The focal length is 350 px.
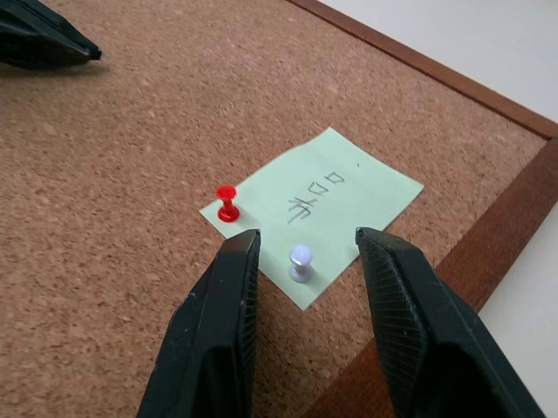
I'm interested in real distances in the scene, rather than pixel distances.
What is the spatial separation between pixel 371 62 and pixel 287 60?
0.178 ft

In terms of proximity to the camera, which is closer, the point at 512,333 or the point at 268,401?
the point at 268,401

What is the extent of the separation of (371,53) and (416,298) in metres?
0.196

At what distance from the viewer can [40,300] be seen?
97 millimetres

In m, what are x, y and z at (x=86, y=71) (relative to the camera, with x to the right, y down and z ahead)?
(-0.094, -0.068, 0.169)

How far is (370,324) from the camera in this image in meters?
0.104

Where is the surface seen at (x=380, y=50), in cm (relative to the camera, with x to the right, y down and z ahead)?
(6.9, -10.3, 22.3)

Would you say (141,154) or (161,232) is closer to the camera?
(161,232)

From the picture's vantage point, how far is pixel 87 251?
0.108 meters

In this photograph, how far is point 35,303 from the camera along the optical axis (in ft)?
0.317

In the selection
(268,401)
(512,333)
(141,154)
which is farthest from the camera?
(141,154)

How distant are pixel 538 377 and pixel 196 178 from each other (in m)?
0.133

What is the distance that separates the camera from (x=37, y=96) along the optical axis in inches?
6.02

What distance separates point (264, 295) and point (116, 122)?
0.332ft

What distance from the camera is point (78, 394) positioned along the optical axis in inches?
3.31

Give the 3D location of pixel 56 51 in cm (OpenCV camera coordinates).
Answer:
(-10.3, -7.4, 15.9)

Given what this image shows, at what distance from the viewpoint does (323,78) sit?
191 mm

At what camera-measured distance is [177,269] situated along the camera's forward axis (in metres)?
0.108

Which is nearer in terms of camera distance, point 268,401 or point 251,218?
point 268,401

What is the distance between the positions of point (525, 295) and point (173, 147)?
0.147 metres

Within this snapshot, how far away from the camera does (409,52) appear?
0.224m

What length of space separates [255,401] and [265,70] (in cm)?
16.1

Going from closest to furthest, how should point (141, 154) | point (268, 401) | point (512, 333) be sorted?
point (268, 401) < point (512, 333) < point (141, 154)
